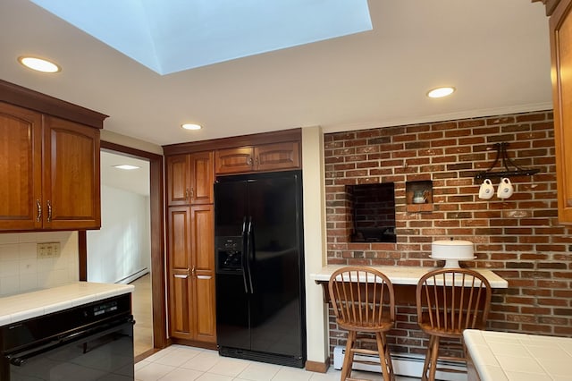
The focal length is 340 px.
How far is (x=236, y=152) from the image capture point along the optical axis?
321 cm

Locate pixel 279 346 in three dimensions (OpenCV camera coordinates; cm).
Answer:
(-6, 134, 291)

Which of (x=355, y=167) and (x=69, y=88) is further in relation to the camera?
(x=355, y=167)

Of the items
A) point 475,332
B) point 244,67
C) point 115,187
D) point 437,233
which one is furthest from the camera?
point 115,187

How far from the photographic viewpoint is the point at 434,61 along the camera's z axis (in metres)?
1.69

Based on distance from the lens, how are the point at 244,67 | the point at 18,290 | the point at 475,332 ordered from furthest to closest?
the point at 18,290, the point at 244,67, the point at 475,332

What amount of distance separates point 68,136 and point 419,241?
2.67m

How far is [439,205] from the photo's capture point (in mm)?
2688

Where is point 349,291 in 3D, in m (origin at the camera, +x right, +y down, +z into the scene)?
(0.47, 0.76, 2.55)

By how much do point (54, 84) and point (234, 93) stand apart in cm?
99

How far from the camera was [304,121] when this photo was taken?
275 centimetres

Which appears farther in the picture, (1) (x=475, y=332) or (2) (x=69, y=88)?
(2) (x=69, y=88)

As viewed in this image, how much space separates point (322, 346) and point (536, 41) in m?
2.50

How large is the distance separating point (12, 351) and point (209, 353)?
6.17 feet

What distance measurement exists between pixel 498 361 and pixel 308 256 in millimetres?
1822

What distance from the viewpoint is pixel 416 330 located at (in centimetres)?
271

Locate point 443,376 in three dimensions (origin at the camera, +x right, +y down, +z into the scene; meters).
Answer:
(1.19, 1.40, 2.57)

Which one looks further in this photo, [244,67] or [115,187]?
[115,187]

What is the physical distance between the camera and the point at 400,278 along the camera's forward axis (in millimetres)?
2328

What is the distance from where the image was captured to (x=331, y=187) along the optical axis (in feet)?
9.78

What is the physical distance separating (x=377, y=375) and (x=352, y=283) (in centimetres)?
83

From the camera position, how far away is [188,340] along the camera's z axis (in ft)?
11.3

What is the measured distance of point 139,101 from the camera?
217cm
